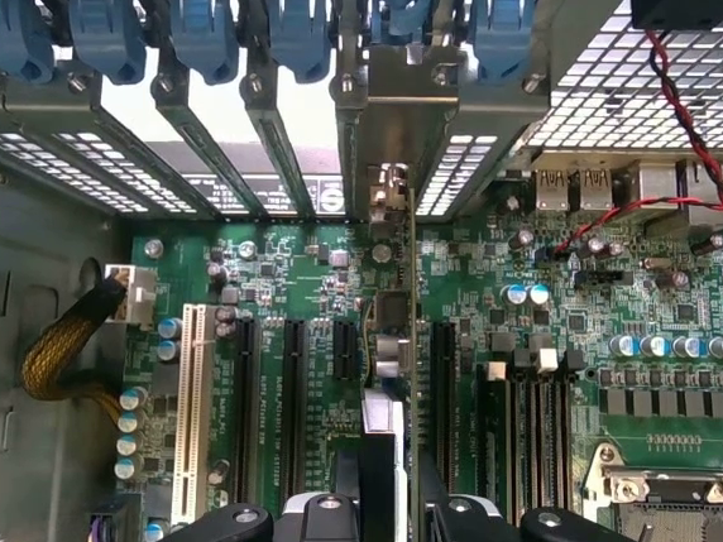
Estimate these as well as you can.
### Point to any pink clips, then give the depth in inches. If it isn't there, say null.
null

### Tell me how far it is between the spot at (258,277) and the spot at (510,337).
It's about 4.4 in.

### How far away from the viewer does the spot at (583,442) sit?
I'd say 8.2 in.

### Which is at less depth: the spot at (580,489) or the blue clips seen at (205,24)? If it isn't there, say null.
The nearer one is the blue clips seen at (205,24).

